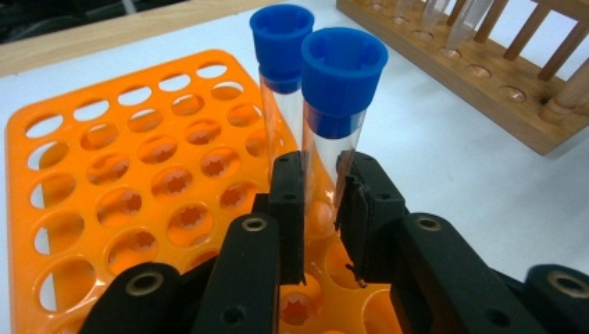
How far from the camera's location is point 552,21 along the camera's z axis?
309 mm

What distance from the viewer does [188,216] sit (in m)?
0.12

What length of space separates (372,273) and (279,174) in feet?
0.12

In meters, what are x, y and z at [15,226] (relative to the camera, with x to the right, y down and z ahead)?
(-0.109, 0.023, 0.117)

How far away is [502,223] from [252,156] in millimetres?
150

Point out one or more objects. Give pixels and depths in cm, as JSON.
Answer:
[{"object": "orange rack", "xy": [104, 188], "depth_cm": 12.8}, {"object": "blue-capped tube", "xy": [339, 118], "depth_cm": 5.4}]

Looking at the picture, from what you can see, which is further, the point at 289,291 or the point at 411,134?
the point at 411,134

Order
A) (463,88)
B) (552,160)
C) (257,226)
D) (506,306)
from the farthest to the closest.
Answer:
(463,88) → (552,160) → (257,226) → (506,306)

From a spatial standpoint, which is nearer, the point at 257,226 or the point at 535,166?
the point at 257,226

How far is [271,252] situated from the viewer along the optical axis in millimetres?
62

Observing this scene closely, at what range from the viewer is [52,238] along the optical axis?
11.8cm

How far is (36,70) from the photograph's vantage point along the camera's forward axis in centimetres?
25.3

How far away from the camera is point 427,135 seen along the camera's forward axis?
215mm

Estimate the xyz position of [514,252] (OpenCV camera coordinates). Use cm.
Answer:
(12.1, 4.6, 16.5)

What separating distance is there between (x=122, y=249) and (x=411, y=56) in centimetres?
26.0

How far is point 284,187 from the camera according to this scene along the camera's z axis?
0.08 metres

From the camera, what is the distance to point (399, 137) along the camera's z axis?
21.4 centimetres

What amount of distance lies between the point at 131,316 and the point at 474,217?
184 mm
